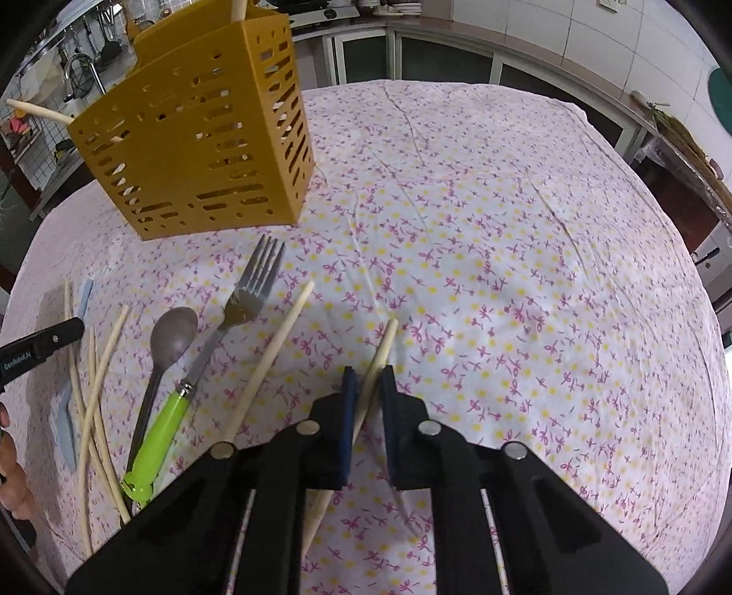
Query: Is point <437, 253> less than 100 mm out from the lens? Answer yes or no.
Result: no
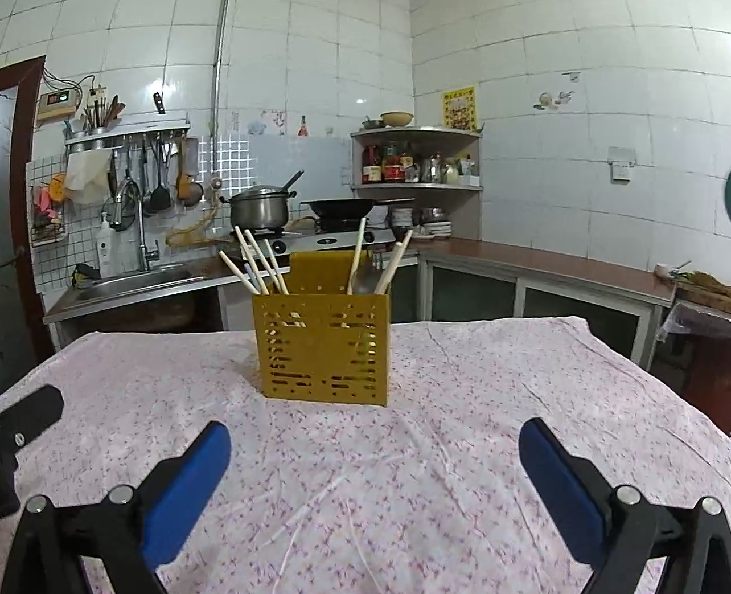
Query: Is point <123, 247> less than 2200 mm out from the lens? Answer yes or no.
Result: yes
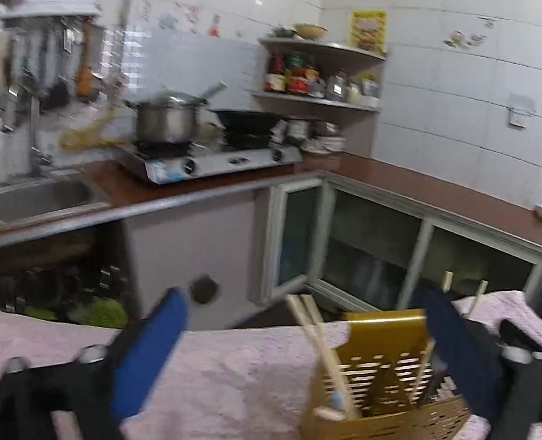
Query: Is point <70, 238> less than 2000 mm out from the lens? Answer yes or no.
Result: yes
